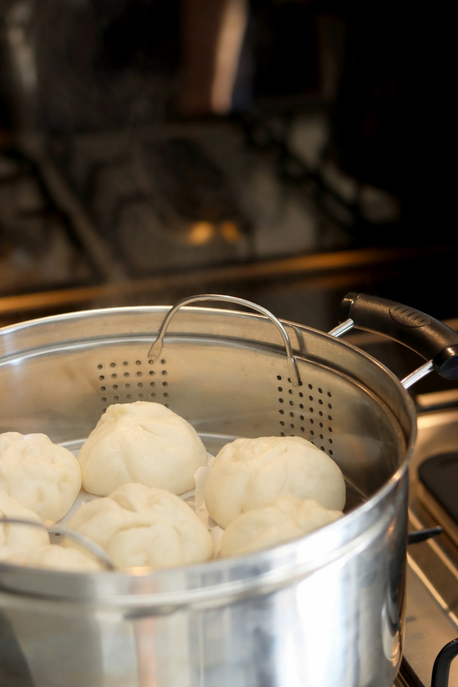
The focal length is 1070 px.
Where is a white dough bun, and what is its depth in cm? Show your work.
Pixel: (144, 528)
Edge pixels: (74, 515), (211, 541)
Size in the image = sqrt((211 - 74)**2 + (541 - 515)**2) = 139 px
Physical size ~ 8.2 cm
Distance from the camera = focal length * physical size / size in the image = 1070 * 8.2 / 139 = 63.1 cm
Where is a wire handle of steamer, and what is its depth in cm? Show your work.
Pixel: (237, 302)
Edge pixels: (167, 314), (290, 341)
Size in the image = sqrt((290 - 167)**2 + (341 - 314)**2) = 126 px
Physical size ~ 8.5 cm
Distance from the camera = focal length * physical size / size in the image = 1070 * 8.5 / 126 = 72.2 cm
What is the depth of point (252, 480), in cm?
69.0
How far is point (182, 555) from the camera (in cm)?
62.4
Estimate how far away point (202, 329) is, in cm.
77.1
